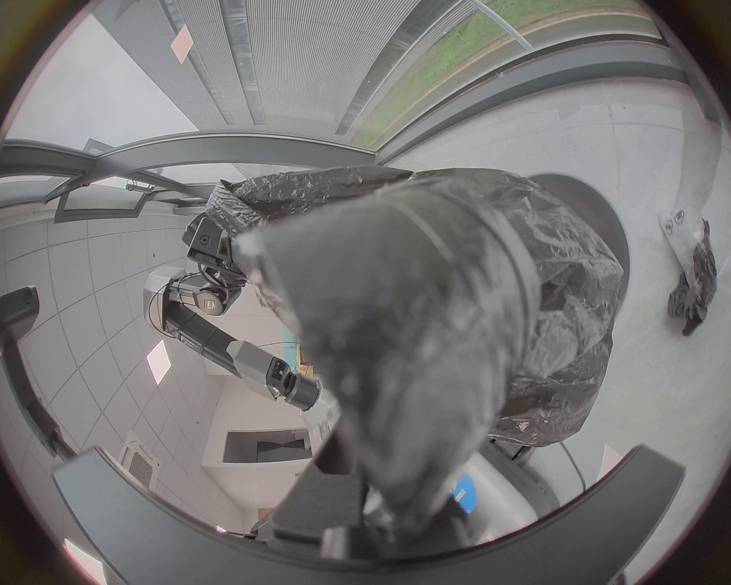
Along the optical axis, the spot at (x=261, y=368) is offset behind the spot at (x=213, y=231) by 9.4 inches.
The image puts the spot at (x=305, y=157) at a depth of 37.5 inches.
The spot at (x=229, y=156) appears at a camera distance of 31.8 inches.
The depth of the spot at (x=260, y=358) is 17.1 inches.
In this image, the depth of the spot at (x=242, y=354) is roughly 16.6 inches.
The straight-line distance between the spot at (x=213, y=231) and the spot at (x=229, y=156) is 43.0 inches.
The spot at (x=285, y=152) is at a depth of 35.7 inches.
Going straight from the spot at (x=242, y=354) to the spot at (x=305, y=157) covers 41.7 inches.
